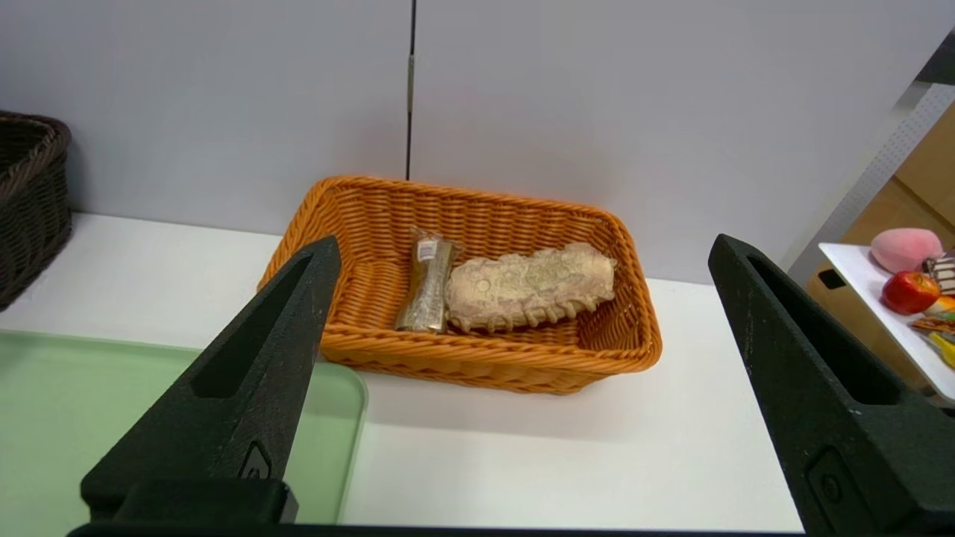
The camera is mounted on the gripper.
Can you work out the 3D position of the snack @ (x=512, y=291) relative to the camera? Please use x right, y down, z forward and give the numbers in metres.

(0.026, 0.015, 0.417)

